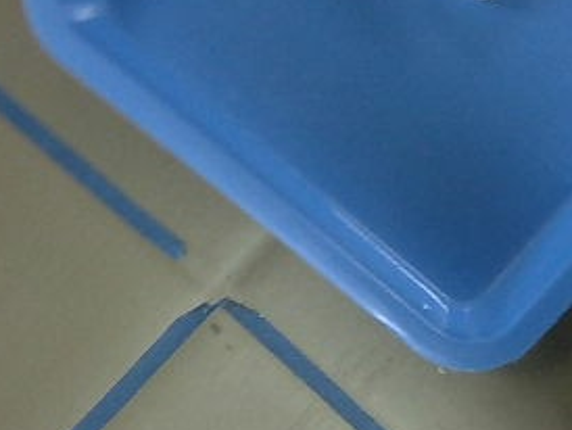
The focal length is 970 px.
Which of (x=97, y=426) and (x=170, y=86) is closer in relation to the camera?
(x=170, y=86)

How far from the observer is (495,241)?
1.443 ft

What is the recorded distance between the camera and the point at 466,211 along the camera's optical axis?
1.441ft

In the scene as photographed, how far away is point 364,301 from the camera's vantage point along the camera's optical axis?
0.422 meters

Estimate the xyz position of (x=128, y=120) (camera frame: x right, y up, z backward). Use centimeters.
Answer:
(-7.2, 4.3, -45.3)

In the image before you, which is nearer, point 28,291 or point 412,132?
point 412,132

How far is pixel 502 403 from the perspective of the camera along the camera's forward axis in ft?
1.488

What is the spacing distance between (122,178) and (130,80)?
0.179ft

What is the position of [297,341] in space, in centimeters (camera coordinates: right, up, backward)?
(0.5, -6.1, -46.0)

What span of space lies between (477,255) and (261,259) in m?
0.101

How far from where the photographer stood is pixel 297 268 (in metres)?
0.455

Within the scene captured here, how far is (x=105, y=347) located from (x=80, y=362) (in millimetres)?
15

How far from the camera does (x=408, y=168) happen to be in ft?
1.438

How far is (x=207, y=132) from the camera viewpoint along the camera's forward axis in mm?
439

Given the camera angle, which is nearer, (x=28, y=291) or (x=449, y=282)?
(x=449, y=282)

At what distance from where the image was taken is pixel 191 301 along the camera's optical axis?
463 millimetres

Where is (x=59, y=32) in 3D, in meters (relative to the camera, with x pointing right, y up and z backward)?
(-0.095, 0.076, -0.419)

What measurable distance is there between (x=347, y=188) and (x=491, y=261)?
75 mm

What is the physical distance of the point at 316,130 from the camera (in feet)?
1.438

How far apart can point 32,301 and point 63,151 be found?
75 mm

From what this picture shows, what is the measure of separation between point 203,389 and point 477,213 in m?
0.157
